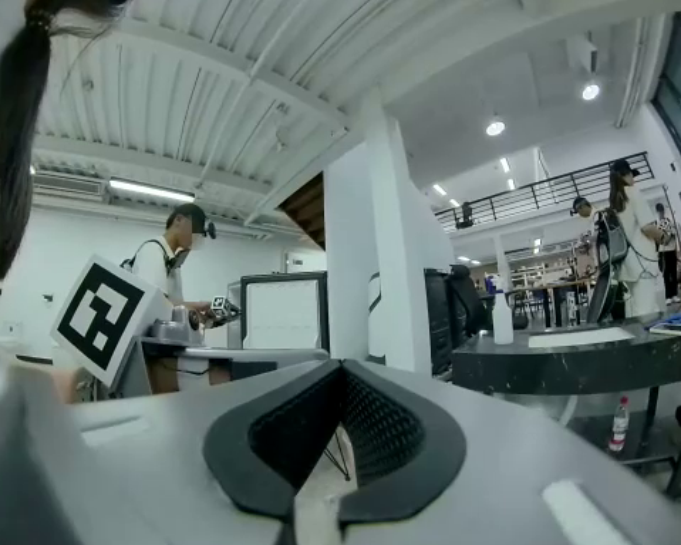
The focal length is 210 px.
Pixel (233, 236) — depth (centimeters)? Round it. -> 407 centimeters
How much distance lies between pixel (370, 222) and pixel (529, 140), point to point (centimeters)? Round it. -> 648 centimeters
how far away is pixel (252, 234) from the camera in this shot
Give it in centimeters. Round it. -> 403 centimeters
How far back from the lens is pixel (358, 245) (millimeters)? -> 2143 millimeters
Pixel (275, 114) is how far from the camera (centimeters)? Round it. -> 171 centimeters
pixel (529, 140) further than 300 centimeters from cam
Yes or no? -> yes
